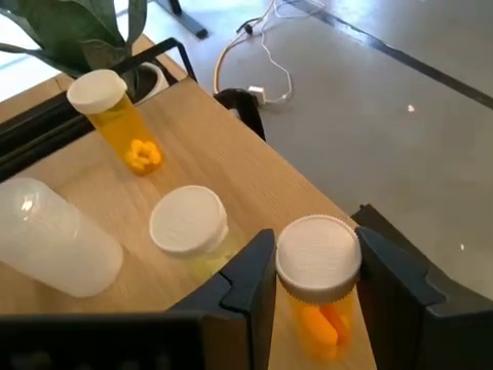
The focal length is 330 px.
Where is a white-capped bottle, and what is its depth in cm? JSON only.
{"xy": [188, 222], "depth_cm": 11.4}
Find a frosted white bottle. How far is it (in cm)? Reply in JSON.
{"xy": [38, 242], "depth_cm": 12.9}
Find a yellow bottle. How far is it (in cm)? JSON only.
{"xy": [118, 117], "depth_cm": 17.6}
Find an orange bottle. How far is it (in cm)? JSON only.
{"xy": [316, 288], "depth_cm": 8.6}
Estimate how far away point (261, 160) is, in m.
0.21
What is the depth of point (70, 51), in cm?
29.2
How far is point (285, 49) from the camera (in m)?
2.02
